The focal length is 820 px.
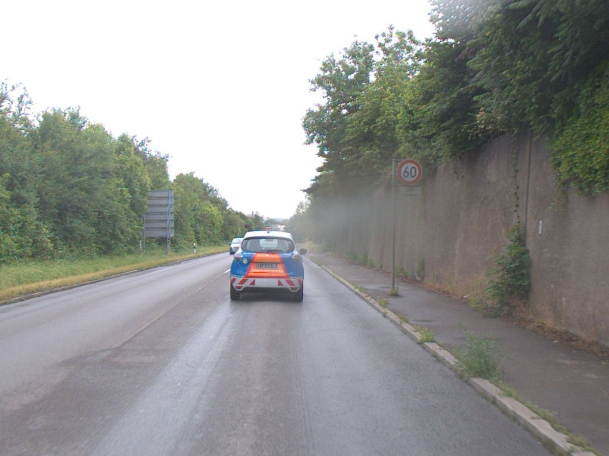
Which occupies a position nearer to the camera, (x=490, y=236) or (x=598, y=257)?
(x=598, y=257)

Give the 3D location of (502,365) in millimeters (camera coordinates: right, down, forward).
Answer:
(2147, 1420, 8937)

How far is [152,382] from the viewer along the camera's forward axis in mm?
8462

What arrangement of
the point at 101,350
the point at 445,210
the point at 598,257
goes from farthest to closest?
1. the point at 445,210
2. the point at 598,257
3. the point at 101,350

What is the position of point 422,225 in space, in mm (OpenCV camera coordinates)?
(3694, -60, 25689)

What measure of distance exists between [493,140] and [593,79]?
626 cm

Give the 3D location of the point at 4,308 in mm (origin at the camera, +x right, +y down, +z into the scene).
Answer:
(-6682, 1710, 18262)

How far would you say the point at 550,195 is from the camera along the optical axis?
537 inches

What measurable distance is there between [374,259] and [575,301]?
25772 mm

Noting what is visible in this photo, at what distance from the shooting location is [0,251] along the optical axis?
30541 millimetres

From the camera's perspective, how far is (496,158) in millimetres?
17231

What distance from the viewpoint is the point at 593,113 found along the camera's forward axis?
11.2 meters

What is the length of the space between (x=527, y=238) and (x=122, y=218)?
3872 cm

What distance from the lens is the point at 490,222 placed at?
17.4m

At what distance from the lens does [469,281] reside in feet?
61.4

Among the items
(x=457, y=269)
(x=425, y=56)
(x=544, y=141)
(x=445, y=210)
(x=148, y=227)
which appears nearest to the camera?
(x=544, y=141)

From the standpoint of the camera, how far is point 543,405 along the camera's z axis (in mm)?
6999

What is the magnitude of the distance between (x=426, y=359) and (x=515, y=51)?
5.67 meters

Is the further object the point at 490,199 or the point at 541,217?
the point at 490,199

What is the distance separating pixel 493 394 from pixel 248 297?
10816 mm

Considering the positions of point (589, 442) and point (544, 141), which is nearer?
point (589, 442)

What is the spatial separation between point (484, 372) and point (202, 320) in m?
6.61

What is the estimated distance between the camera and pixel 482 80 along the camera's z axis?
644 inches
